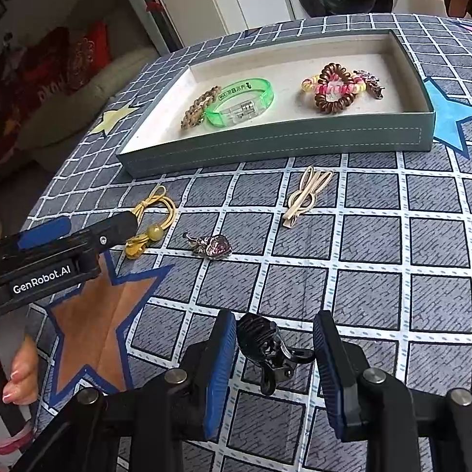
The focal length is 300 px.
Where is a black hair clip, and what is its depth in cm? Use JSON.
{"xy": [260, 342], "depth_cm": 12.1}
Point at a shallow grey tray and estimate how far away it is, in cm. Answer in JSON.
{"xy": [400, 121], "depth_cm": 18.3}
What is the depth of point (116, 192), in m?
0.286
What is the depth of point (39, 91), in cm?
141.7
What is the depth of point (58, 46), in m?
1.357
